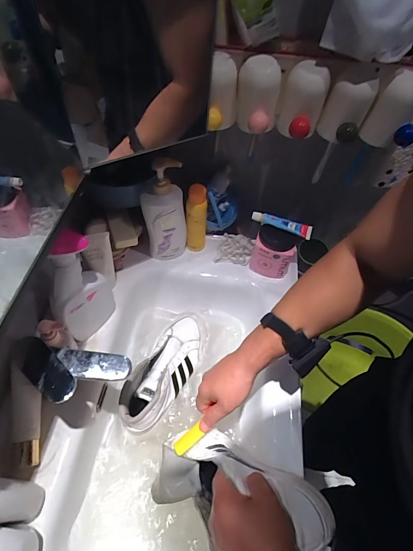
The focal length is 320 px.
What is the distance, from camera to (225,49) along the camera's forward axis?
0.518m

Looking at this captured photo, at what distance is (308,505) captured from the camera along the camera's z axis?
16.82 inches

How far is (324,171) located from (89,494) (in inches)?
30.01

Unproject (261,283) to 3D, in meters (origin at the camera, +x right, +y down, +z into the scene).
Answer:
(0.129, 0.019, 0.758)

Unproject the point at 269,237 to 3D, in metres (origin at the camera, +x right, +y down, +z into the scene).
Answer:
(0.134, -0.081, 0.687)

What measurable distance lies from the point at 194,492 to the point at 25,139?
34.66 inches

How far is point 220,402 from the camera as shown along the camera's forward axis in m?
0.498

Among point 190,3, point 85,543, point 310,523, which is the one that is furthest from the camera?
point 190,3

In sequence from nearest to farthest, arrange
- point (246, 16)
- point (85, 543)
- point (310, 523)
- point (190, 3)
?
point (310, 523) < point (246, 16) < point (85, 543) < point (190, 3)

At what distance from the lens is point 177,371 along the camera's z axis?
67.1cm

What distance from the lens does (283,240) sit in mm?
686

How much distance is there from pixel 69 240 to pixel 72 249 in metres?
0.014

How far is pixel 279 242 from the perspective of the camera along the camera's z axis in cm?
68.5

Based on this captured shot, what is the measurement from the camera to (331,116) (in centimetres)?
54.9

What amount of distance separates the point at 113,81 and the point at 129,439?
86.9cm

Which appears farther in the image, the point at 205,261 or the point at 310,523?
the point at 205,261

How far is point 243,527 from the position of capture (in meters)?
0.353

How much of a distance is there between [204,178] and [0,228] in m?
0.484

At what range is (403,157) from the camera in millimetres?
611

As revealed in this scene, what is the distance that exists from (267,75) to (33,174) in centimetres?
75.2

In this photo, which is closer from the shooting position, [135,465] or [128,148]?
[135,465]

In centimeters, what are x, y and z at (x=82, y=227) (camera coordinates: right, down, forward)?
(-26.4, -10.2, 69.1)
